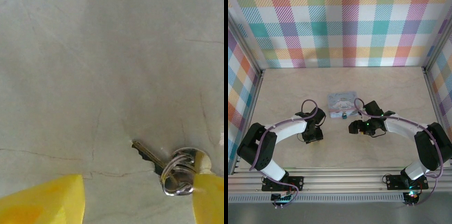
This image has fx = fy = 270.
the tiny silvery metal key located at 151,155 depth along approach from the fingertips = 0.8 centimetres
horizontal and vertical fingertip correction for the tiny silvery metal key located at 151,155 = 0.4 centimetres right, then 0.8 centimetres up
